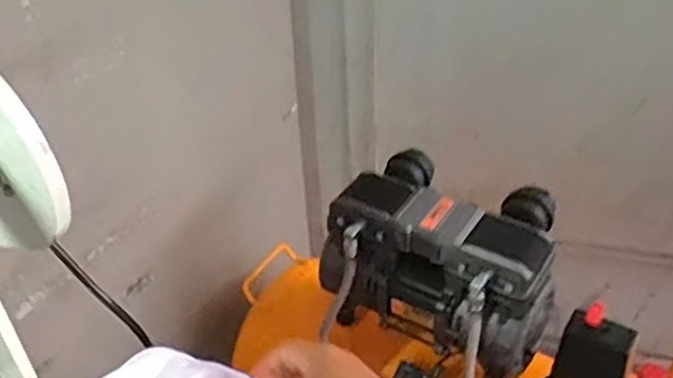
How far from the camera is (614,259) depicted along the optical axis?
1.335 meters

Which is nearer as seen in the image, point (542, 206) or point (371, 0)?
point (542, 206)

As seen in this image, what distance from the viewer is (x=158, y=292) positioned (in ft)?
3.395

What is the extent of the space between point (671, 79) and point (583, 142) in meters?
0.169

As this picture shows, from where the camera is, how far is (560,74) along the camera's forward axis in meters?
1.143

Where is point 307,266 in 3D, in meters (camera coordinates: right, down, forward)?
(-0.047, 0.128, 1.148)

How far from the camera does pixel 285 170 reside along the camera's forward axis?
1271 mm

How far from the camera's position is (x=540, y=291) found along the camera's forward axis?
826 millimetres

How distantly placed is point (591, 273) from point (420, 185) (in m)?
0.621

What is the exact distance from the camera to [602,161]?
4.039ft

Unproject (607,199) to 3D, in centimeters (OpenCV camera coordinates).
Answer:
(48.4, 1.9, 126.8)

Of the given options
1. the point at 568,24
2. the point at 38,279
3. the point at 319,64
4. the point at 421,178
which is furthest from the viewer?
the point at 319,64

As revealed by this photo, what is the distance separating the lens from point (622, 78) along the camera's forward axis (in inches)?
44.39

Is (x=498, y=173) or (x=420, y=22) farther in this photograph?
(x=498, y=173)

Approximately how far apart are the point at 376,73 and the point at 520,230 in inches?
19.73

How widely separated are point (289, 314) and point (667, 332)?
2.677 feet

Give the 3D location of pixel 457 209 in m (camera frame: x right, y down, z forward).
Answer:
(0.145, 0.024, 0.847)

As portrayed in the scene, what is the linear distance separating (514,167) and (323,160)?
348 millimetres

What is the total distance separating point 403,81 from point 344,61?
10.8 centimetres

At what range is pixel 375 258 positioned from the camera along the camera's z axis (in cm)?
88.3

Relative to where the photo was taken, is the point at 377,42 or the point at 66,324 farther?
the point at 377,42

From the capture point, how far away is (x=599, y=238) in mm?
1298

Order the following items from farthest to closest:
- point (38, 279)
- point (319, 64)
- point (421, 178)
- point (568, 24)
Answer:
point (319, 64), point (568, 24), point (421, 178), point (38, 279)
